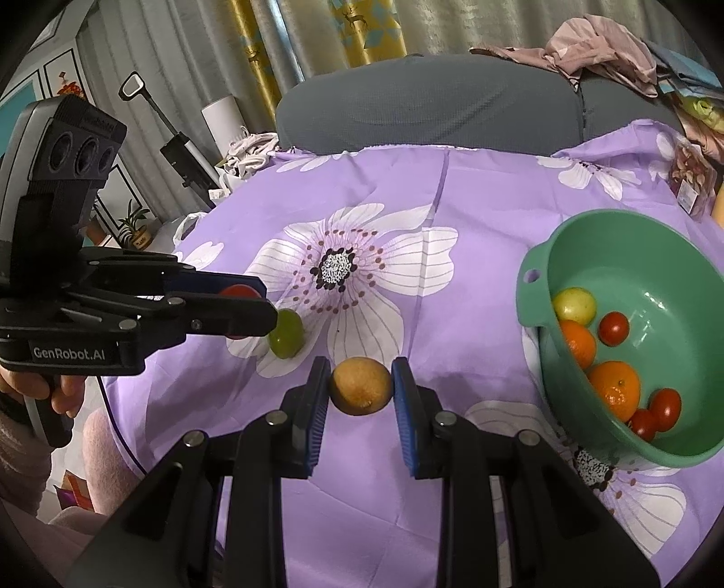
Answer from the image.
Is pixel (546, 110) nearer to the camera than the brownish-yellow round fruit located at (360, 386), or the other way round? The brownish-yellow round fruit located at (360, 386)
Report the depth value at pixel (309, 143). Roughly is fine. Approximately 629 mm
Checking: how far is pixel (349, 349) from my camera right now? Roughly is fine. Approximately 225 mm
